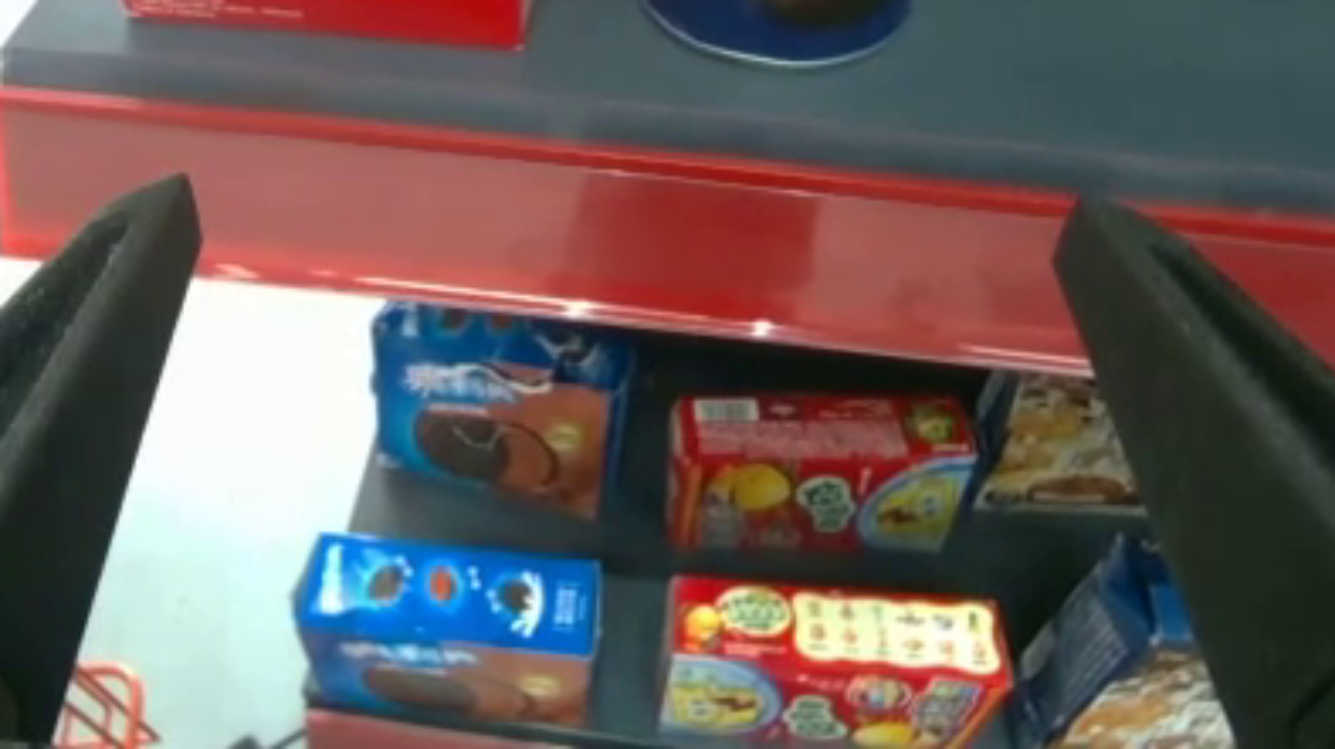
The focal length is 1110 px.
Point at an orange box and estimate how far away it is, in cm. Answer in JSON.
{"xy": [814, 665], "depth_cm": 46.8}
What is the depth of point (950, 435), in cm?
54.1
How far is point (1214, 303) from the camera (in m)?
0.108
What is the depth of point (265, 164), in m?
0.246
